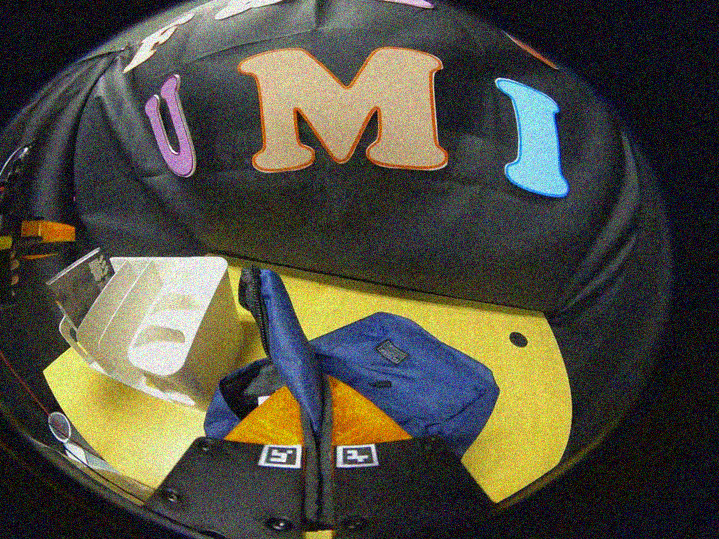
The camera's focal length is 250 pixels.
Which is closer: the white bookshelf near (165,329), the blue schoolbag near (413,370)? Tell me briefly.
The white bookshelf.
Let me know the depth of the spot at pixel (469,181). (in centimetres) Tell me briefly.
Roughly 39.5 cm from the viewpoint.
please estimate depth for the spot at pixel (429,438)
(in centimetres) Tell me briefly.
It's roughly 6.5 cm from the lens.
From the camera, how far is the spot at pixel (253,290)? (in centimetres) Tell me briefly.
Somewhere near 12.4 cm.
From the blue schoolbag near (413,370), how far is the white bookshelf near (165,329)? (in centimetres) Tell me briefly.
Somewhere around 37.1 cm.
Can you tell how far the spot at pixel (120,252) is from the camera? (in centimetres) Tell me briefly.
53.8 cm.
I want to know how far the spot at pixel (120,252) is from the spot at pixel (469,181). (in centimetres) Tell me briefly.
108.0 cm or so.
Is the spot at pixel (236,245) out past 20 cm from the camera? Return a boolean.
True
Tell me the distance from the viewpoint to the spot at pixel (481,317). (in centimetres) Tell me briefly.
54.4 cm from the camera.
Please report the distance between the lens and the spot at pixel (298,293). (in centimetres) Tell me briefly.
Depth: 55.7 cm.
